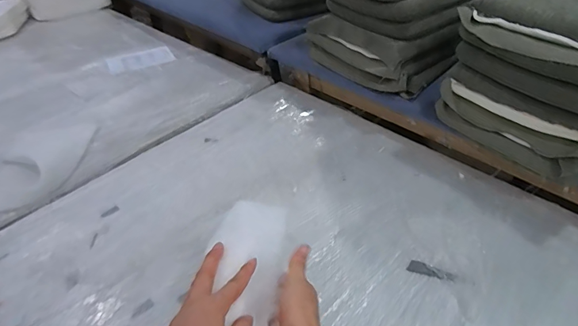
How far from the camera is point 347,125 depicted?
1.433m

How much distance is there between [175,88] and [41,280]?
928mm

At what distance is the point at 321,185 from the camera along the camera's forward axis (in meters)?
1.232

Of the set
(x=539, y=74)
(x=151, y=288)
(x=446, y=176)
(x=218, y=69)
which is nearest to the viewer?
(x=539, y=74)

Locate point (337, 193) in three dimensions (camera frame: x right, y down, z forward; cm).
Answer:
(15.0, 9.0, 120.4)

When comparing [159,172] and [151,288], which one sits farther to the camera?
[159,172]

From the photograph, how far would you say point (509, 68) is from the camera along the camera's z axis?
943 millimetres

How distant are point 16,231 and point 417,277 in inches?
43.49

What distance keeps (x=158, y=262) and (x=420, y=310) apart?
2.158ft

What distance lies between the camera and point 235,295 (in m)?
0.522

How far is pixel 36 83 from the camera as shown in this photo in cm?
199.2

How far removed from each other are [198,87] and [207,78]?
101mm

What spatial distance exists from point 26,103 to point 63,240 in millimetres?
933

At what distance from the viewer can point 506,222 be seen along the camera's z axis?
104.6 cm

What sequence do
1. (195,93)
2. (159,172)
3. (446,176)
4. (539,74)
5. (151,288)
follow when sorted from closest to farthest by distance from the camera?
(539,74) < (151,288) < (446,176) < (159,172) < (195,93)

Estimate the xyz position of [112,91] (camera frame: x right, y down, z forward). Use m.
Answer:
(-0.769, -0.320, 1.830)

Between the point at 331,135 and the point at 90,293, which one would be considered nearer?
the point at 90,293

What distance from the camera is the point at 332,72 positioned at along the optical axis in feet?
5.117

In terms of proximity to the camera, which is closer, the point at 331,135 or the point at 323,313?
the point at 323,313

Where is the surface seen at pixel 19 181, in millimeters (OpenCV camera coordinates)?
(-830, 51, 1346)

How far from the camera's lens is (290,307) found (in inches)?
20.47

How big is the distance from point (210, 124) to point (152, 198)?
1.273 ft

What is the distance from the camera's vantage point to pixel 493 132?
1.040 m
